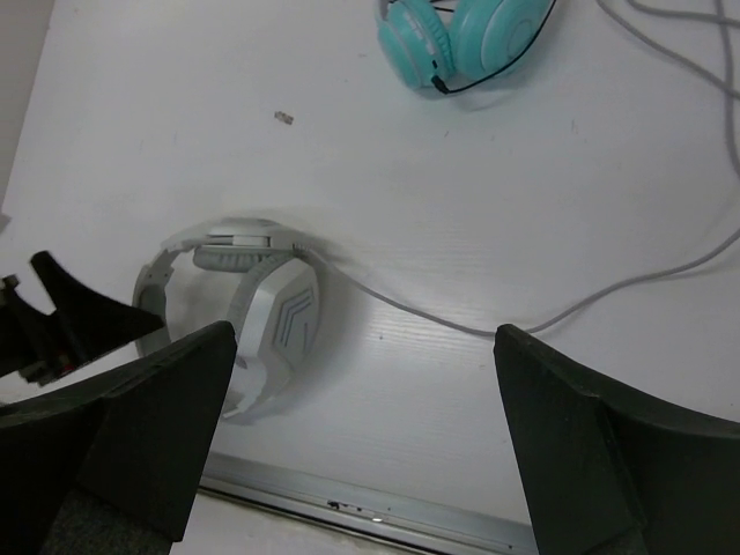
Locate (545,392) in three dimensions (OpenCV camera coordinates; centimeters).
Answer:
(3.8, 2.7, 10.3)

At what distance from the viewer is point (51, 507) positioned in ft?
0.222

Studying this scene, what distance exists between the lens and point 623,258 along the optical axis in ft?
1.201

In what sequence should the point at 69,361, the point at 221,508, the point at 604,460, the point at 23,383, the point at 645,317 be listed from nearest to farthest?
1. the point at 604,460
2. the point at 645,317
3. the point at 69,361
4. the point at 221,508
5. the point at 23,383

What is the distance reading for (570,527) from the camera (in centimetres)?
8.9

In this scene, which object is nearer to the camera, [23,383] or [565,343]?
[565,343]

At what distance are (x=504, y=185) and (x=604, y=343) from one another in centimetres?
16.2

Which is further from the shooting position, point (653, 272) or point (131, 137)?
point (131, 137)

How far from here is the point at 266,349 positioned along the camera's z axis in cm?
38.5

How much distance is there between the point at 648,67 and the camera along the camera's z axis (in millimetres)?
388

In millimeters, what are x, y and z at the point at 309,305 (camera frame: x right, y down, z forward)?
(-65, 29, 416)

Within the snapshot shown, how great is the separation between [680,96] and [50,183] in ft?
2.722

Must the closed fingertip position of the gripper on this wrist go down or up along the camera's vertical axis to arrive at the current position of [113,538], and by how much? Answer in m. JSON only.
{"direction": "down", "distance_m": 0.030}

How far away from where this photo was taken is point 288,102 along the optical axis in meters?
0.540

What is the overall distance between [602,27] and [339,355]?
1.289 ft

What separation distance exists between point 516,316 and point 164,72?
23.27 inches

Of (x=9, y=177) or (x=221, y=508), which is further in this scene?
(x=9, y=177)

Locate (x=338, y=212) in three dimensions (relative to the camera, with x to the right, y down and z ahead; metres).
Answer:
(-0.045, -0.066, 0.482)

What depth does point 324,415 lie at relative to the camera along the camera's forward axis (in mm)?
442

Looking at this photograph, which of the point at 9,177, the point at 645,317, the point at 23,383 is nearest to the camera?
the point at 645,317

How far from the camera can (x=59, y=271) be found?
381 millimetres

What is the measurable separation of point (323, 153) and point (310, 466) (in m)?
0.328

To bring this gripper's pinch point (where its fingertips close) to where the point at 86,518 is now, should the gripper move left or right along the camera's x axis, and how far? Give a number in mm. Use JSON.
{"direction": "left", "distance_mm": 44}

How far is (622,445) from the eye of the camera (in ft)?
0.230

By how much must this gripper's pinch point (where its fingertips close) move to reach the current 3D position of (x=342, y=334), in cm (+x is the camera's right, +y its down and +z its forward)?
(-3.1, 4.1, 30.2)

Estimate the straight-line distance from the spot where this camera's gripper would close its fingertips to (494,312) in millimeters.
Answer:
271

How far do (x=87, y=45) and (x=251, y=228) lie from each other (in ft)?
1.898
